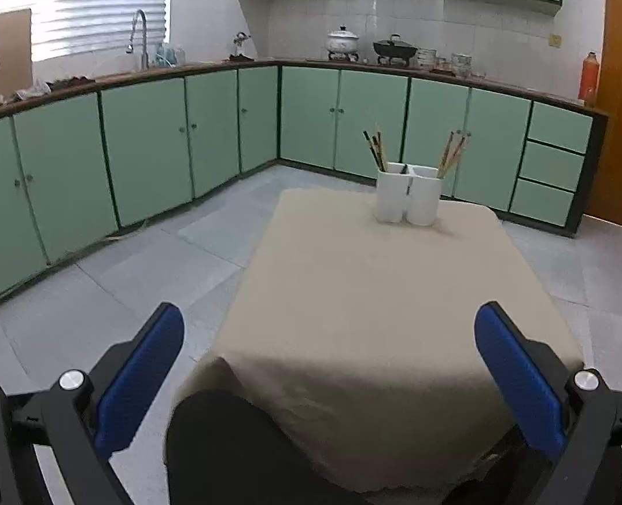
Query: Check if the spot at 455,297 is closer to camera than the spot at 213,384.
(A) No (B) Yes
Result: A
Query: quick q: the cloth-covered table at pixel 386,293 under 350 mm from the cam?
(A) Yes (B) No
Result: B
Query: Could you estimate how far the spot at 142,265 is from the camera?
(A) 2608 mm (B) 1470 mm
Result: B
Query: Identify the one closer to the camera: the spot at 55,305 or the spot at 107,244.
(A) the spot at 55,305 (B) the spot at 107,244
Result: A
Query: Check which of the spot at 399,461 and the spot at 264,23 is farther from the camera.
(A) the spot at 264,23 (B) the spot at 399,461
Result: A
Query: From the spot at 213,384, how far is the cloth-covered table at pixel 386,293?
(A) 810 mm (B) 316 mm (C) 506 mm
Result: B
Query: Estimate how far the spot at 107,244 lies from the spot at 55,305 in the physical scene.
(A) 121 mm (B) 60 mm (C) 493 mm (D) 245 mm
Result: C
